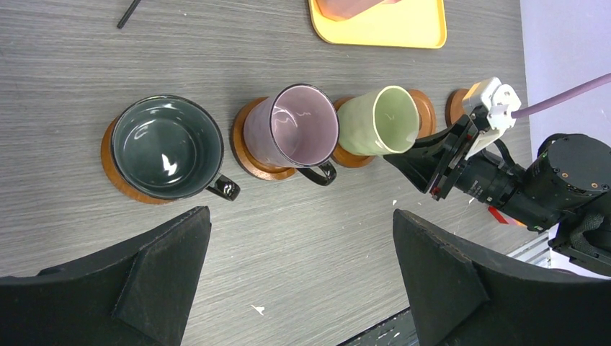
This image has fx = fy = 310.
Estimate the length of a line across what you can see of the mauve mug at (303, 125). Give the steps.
Physical size ≈ 11.1 cm
Edge pixels: (243, 129), (338, 123)
Size in pixels = √((338 - 243)² + (129 - 123)²) = 95 px
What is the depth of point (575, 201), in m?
0.29
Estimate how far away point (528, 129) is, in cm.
79.0
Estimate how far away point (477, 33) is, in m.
0.67
